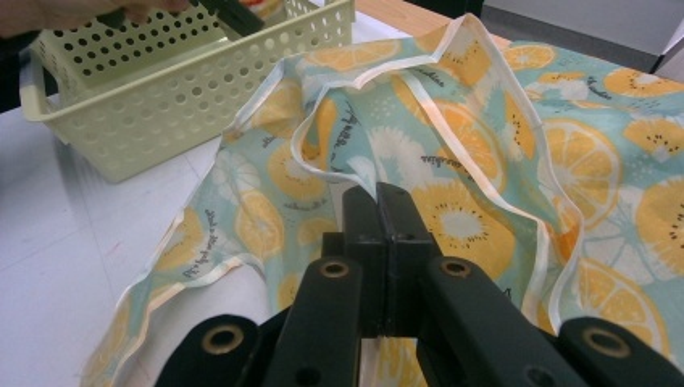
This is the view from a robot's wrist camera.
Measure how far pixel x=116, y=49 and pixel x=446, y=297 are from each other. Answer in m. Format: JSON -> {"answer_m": 0.496}
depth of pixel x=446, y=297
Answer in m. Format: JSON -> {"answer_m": 0.069}
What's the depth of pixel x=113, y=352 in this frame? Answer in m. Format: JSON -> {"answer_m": 0.216}
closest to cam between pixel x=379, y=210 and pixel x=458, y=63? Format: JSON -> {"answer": "pixel x=379, y=210"}
